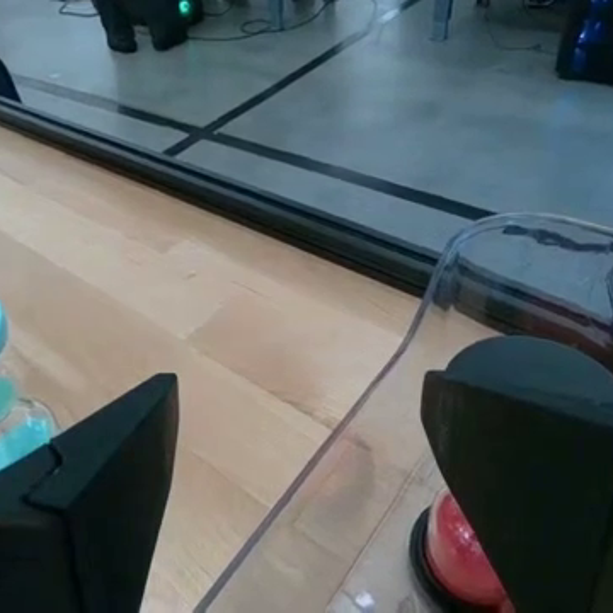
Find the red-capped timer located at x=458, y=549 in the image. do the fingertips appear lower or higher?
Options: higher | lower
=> higher
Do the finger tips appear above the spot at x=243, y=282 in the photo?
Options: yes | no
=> no
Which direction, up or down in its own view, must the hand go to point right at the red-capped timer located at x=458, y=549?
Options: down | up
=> down
